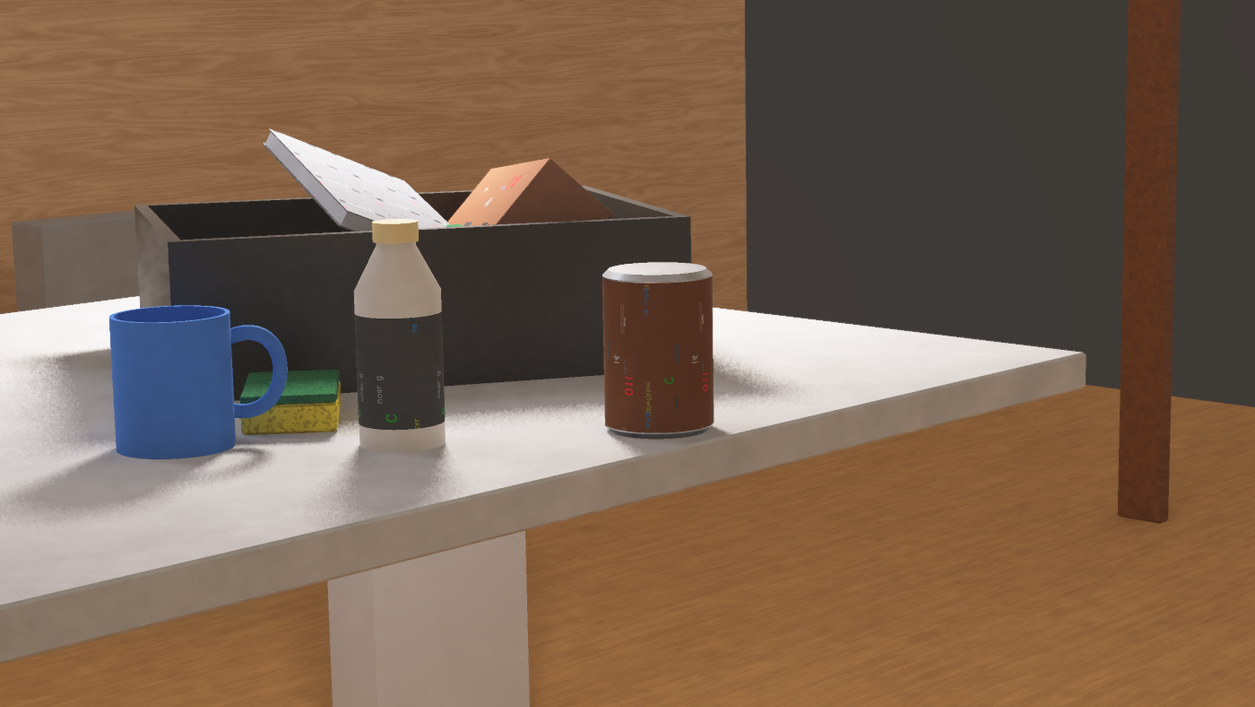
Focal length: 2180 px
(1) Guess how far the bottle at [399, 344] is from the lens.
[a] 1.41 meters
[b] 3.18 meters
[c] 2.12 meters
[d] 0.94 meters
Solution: a
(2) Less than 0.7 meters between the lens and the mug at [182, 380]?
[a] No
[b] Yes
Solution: a
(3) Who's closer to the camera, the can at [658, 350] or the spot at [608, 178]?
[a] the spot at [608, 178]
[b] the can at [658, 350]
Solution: b
